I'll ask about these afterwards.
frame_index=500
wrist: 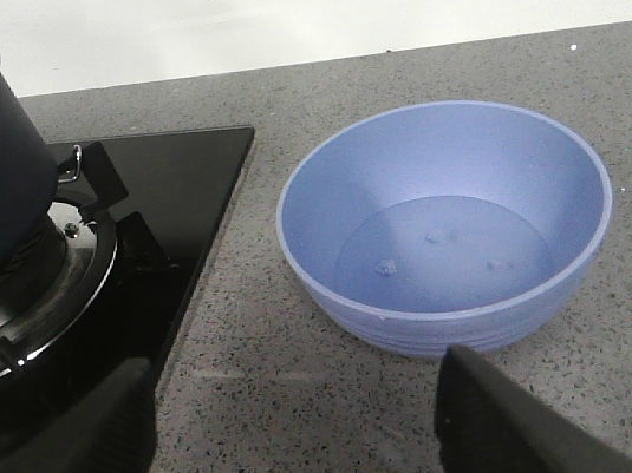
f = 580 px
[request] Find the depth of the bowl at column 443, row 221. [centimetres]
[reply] 33.1 cm
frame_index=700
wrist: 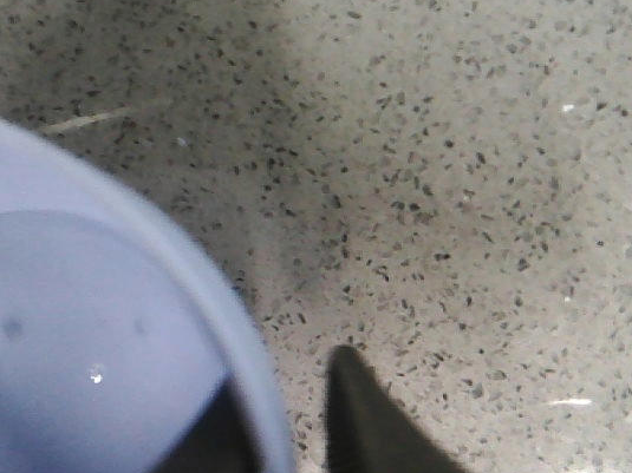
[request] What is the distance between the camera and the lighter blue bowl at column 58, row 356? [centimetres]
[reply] 15.7 cm
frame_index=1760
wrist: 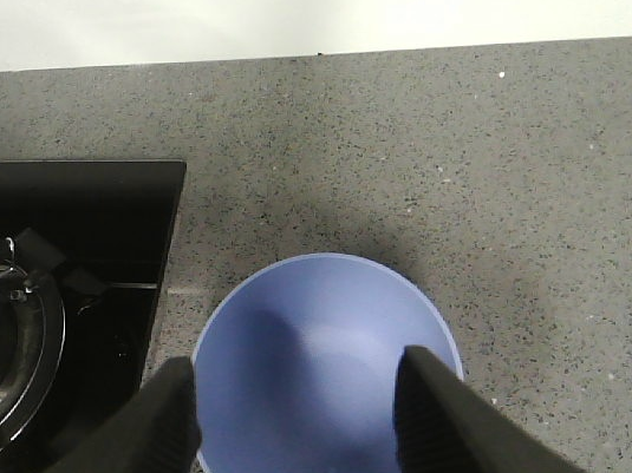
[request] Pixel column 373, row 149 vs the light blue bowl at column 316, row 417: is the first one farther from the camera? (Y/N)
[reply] Y
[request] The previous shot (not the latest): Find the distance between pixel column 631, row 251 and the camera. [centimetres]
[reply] 14.5 cm
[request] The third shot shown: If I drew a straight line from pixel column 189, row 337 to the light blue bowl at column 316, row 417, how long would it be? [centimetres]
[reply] 11.0 cm
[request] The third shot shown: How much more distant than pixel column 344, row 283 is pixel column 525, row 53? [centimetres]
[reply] 11.0 cm
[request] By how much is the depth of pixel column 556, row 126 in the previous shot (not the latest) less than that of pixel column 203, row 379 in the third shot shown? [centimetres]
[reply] 18.0 cm
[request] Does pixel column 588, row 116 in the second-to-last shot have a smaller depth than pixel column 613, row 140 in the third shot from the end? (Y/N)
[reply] Y
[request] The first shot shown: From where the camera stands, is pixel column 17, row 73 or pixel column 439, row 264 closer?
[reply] pixel column 439, row 264
